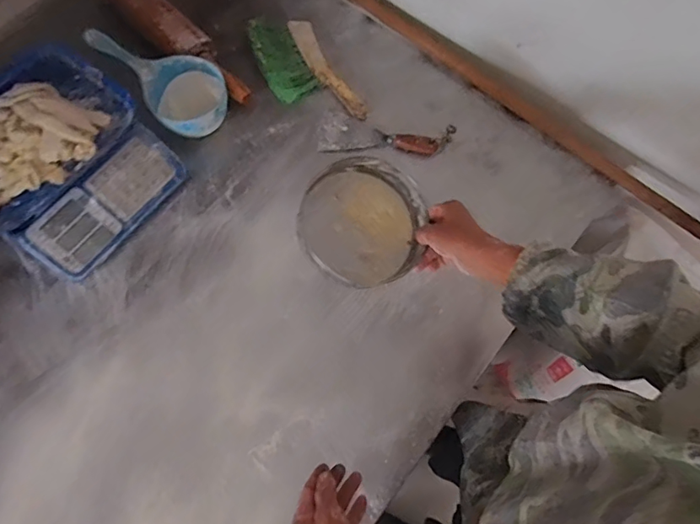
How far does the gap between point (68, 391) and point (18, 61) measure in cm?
52.3

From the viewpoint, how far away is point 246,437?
706 millimetres

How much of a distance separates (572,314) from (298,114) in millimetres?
586

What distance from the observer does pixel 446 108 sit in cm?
87.4

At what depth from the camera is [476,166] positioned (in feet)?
2.829

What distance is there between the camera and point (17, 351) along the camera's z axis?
0.742 meters

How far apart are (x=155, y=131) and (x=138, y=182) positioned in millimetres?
104

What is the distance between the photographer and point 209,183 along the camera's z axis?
2.747ft

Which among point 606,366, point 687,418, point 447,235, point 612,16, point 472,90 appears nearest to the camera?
point 687,418

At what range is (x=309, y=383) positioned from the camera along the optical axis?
737 millimetres

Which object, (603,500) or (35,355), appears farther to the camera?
(35,355)

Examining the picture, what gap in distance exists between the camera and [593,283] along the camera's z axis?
0.480 meters

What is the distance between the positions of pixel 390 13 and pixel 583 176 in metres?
0.457

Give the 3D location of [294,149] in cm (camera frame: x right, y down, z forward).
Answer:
(-9.6, -19.5, 86.0)

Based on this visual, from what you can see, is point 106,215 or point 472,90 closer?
point 106,215

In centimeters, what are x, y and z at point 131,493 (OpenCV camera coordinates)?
(-29.8, 31.6, 67.9)

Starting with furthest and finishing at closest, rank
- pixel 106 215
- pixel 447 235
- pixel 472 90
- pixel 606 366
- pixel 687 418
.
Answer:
pixel 472 90, pixel 106 215, pixel 447 235, pixel 606 366, pixel 687 418

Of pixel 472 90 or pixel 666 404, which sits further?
pixel 472 90

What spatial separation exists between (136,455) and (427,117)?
0.710m

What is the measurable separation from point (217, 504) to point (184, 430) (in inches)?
4.37

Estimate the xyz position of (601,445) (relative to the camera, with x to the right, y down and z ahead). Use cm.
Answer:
(17.1, 12.4, 33.7)

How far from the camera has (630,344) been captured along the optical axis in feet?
1.545

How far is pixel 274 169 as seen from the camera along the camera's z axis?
84.7cm
